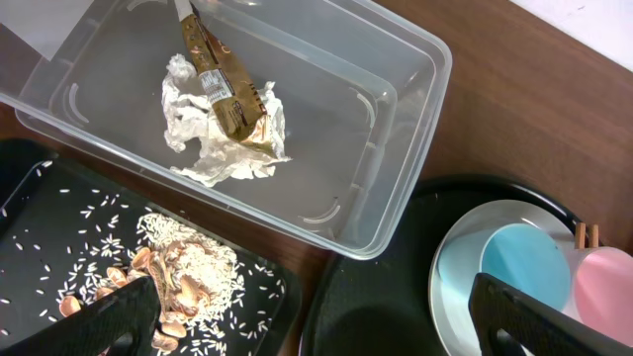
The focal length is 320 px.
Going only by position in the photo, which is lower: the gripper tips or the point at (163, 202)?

the gripper tips

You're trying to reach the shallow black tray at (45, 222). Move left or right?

left

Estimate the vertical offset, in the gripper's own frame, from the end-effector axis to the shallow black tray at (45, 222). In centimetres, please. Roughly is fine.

down 8 cm

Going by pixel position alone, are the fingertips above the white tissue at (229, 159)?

no

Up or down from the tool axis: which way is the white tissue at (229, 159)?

down

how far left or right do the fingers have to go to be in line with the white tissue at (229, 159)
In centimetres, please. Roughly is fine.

left 7 cm

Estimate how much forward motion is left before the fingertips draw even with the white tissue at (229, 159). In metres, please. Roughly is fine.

0.17 m

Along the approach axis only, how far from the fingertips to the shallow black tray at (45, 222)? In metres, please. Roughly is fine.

0.16 m

